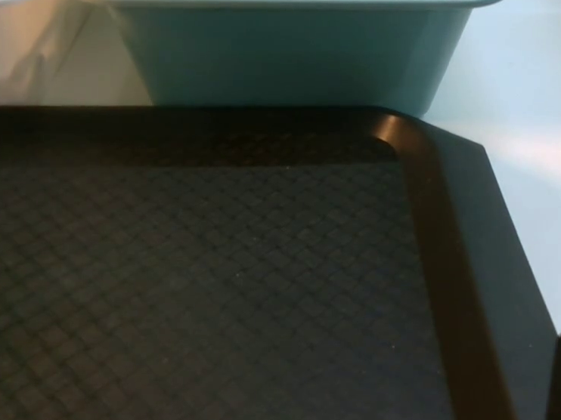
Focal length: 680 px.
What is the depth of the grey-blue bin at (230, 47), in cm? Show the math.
True size: about 17.9 cm
Edges: (113, 16), (468, 16)
Size in pixels = 468 - 113 = 355 px
Depth = focal length * true size / size in pixels = 680 * 17.9 / 355 = 34.3 cm
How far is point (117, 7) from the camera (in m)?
0.332
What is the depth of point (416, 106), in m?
0.408
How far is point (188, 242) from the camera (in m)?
0.322
